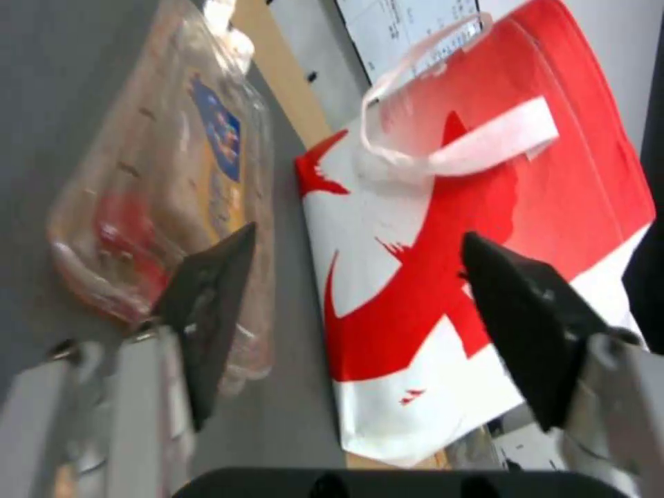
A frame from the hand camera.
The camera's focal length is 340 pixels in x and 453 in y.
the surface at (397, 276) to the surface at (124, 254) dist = 20.0 centimetres
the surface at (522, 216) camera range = 24.1 centimetres
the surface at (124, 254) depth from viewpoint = 13.4 centimetres
